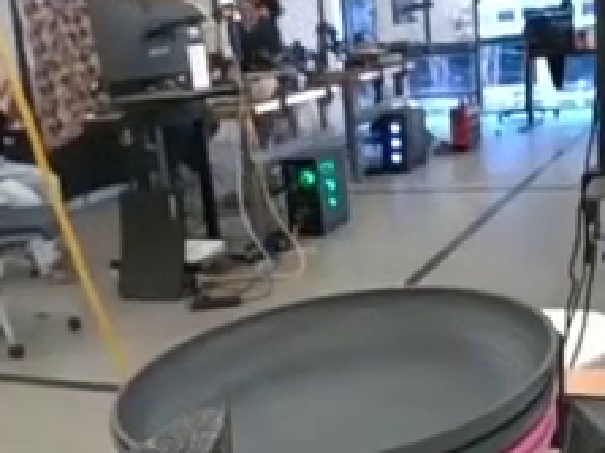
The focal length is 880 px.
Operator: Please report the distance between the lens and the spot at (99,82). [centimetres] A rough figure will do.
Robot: About 434 centimetres.
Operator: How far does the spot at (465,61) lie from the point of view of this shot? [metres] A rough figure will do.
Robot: About 5.56 metres.
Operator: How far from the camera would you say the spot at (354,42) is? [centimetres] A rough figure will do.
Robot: About 556 centimetres.
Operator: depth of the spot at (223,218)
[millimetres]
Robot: About 4705 millimetres.
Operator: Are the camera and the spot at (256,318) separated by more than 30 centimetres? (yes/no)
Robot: Yes.
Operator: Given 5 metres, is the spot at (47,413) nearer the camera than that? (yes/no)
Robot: Yes.
